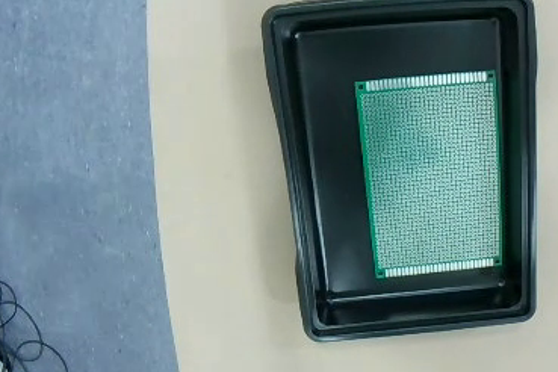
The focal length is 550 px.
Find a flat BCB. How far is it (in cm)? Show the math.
Position in the image: (431, 179)
Edge pixels: (425, 76), (443, 270)
Size in pixels = sqrt((443 - 425)**2 + (270 - 76)**2) = 195 px
Real size ~ 11.8 cm
Distance from the camera = focal length * real size / size in pixels = 550 * 11.8 / 195 = 33.3 cm
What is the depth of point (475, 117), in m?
0.300
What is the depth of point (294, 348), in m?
0.355
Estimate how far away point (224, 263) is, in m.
0.333
